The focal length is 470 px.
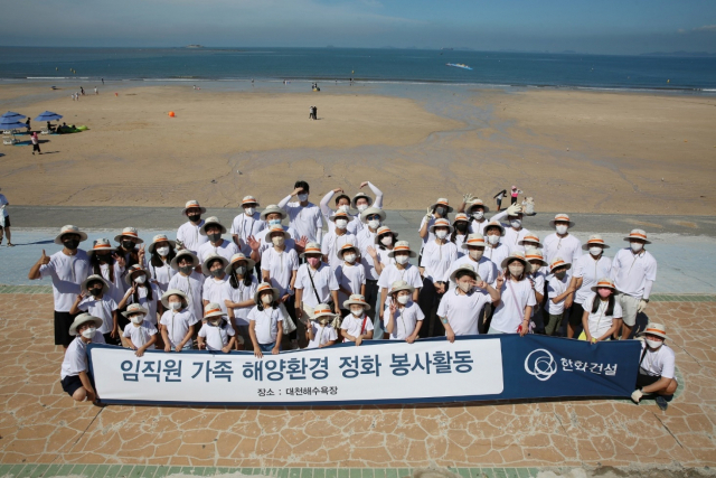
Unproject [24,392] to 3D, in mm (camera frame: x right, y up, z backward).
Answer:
(-4313, -1980, -6094)

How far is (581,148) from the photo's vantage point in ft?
86.5

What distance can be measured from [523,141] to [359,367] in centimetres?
2533

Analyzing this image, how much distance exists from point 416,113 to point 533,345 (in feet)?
110

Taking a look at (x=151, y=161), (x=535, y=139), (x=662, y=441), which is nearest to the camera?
(x=662, y=441)

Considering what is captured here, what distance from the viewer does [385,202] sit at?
16656 millimetres

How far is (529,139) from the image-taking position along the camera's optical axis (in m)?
28.5

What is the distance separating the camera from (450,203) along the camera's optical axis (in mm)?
16984

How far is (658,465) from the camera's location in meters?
5.02

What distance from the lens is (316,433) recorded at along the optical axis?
545cm

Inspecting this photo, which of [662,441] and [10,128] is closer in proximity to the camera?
[662,441]

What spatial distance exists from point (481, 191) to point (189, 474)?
1551cm

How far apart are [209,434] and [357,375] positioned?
1.81m

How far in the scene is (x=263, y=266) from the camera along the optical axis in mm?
6516

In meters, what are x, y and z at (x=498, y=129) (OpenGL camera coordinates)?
(9.36, 7.31, -31.44)

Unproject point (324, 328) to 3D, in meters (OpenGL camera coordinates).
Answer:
(-0.40, -1.09, -5.72)

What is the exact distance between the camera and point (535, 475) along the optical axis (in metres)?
4.92

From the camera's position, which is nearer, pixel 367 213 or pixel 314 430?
pixel 314 430

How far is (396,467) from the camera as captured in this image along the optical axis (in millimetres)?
5004

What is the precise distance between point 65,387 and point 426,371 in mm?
4371

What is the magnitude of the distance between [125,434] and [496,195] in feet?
46.6

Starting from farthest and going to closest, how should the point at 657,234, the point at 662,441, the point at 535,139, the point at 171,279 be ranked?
the point at 535,139
the point at 657,234
the point at 171,279
the point at 662,441
